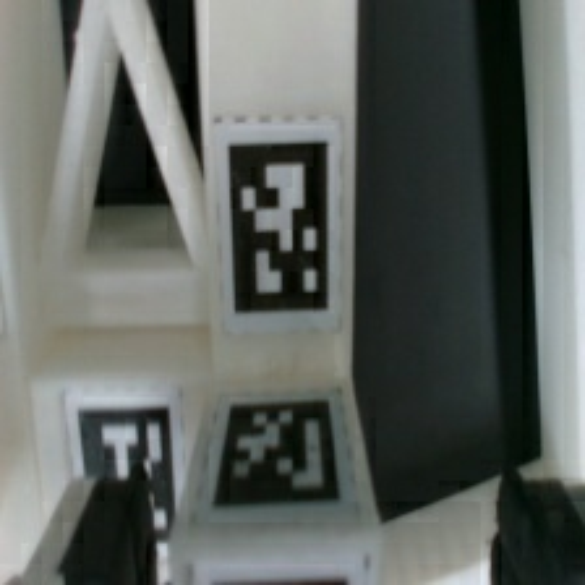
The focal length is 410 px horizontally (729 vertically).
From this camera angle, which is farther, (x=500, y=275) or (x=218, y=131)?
(x=500, y=275)

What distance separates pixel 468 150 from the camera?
181mm

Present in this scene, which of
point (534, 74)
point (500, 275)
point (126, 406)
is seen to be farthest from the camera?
point (500, 275)

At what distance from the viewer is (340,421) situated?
7.9 cm

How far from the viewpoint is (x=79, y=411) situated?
3.69 inches

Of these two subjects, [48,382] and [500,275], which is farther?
[500,275]

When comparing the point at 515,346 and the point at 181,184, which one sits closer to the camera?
the point at 181,184

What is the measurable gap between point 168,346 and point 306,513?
0.047 metres

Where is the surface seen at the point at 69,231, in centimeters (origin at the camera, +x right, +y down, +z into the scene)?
(-5.5, -0.8, 10.0)

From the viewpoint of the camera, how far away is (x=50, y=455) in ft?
0.312

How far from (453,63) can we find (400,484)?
0.117 m

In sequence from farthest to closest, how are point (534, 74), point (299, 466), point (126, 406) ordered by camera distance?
point (534, 74) → point (126, 406) → point (299, 466)

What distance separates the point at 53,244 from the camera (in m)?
0.100

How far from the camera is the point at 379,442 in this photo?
20.7cm

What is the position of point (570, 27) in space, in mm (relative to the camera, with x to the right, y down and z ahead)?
(97, -52, 146)

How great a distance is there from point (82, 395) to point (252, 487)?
48 mm

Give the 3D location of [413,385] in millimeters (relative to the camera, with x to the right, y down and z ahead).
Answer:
(57, 27, 201)

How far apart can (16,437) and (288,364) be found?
0.211 ft

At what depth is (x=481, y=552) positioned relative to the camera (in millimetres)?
192

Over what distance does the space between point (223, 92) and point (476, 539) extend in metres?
0.174

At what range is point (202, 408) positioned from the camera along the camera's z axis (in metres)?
0.093

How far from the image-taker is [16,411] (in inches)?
3.76

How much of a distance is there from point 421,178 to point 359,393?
0.064 meters
